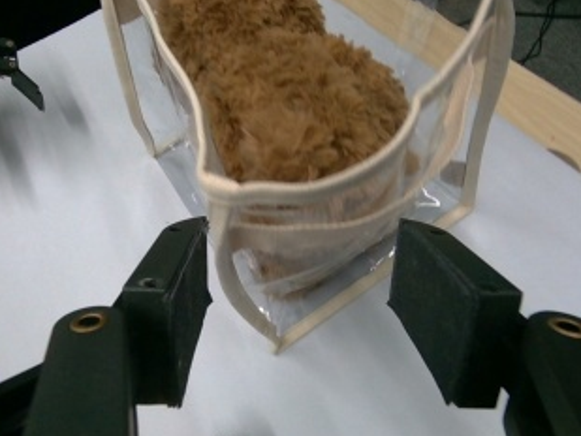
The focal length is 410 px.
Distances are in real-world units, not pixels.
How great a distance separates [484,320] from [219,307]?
0.937ft

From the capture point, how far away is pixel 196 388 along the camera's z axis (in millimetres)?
307

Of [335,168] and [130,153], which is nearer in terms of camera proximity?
[335,168]

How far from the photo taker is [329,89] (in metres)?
0.23

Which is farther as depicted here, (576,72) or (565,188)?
(576,72)

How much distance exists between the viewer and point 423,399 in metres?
0.29

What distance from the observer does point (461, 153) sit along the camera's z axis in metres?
0.39

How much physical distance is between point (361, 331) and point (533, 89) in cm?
32.0

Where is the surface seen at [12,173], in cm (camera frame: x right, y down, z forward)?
(-31.2, -5.0, 43.4)

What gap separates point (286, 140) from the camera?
214 millimetres

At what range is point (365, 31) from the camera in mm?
483

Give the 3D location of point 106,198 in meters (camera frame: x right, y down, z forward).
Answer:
(-0.189, -0.020, 0.405)

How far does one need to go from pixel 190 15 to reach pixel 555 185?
321 mm

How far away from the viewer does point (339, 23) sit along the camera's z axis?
49.5 centimetres

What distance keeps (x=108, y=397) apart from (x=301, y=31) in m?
0.28

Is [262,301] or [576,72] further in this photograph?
[576,72]

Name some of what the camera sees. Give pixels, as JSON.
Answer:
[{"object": "bag", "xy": [446, 113]}]

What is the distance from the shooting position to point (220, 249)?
18.4cm
